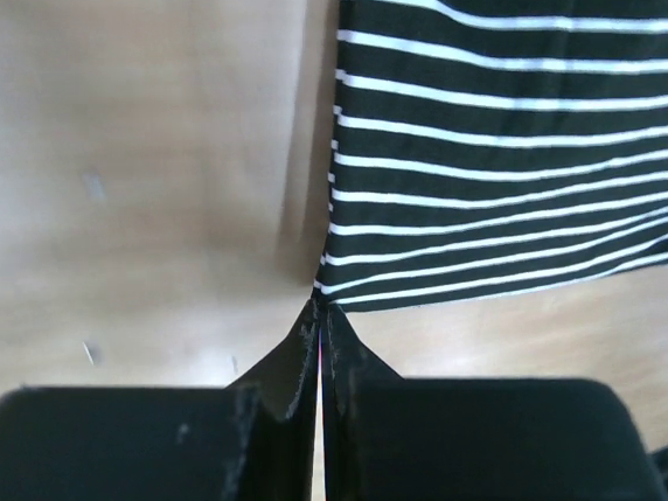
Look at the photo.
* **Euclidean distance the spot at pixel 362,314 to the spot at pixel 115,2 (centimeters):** 12.3
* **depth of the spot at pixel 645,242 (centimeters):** 20.7
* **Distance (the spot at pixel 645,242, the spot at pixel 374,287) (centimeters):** 13.5
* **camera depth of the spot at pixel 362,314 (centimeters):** 17.5
